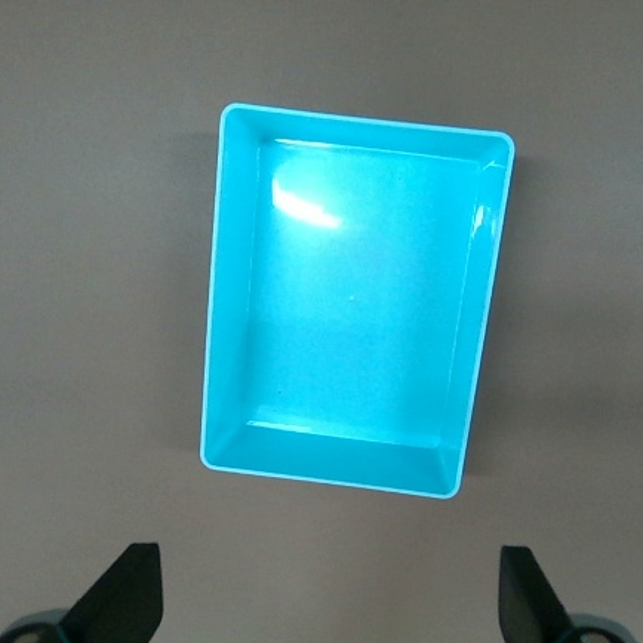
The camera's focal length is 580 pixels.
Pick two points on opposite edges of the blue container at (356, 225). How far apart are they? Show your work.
Real span ≈ 24.6 cm
Edges: (210, 286), (487, 317)
Span in pixels = sqrt((487 - 210)^2 + (317 - 286)^2) = 279 px
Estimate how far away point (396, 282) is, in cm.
58.8
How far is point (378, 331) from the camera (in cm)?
60.0
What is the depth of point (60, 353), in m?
0.617
